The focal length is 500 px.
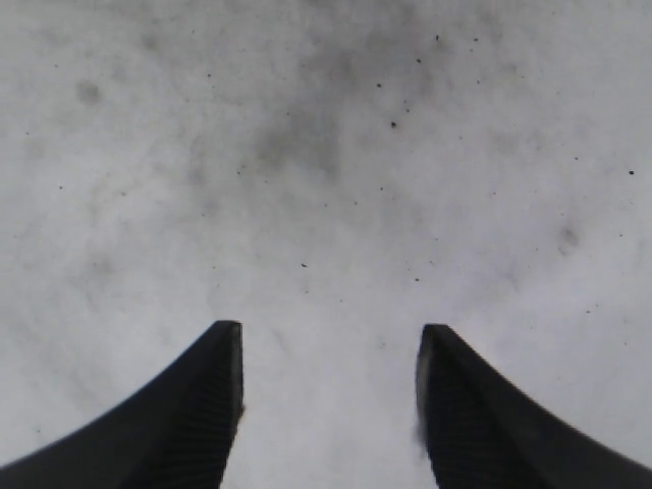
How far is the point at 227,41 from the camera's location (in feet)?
0.579

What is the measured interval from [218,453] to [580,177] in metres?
0.160

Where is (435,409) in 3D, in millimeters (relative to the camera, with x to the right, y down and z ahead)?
(22, 38, 104)

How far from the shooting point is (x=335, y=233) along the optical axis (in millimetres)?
189

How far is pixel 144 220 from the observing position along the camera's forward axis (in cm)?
18.5

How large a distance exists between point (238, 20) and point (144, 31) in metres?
0.033

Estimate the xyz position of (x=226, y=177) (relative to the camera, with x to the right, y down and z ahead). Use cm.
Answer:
(-3.7, -1.6, 18.4)

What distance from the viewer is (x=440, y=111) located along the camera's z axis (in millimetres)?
184

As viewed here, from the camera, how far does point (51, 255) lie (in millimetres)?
185

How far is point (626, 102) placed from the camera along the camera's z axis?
0.612ft

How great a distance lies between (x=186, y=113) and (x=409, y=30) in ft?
0.276

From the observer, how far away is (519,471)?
65mm

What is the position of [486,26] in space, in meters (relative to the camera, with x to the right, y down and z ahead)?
(0.057, -0.070, 0.180)

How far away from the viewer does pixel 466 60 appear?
18.2cm

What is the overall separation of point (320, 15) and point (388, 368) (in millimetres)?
134

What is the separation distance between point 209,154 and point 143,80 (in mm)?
33

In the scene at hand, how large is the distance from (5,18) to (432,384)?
17.9cm

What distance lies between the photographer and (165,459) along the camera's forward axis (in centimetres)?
6.6
